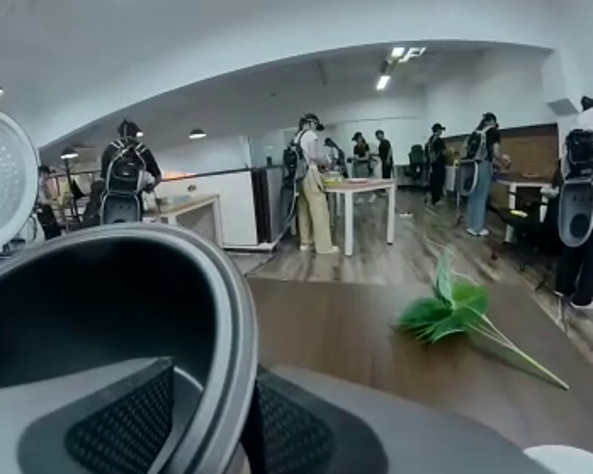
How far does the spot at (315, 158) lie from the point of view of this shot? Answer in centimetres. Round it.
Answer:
~278 centimetres
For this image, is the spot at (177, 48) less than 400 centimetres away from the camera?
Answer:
Yep
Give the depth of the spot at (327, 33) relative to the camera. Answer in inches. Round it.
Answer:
~89 inches
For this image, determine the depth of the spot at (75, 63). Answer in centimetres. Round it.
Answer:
~257 centimetres
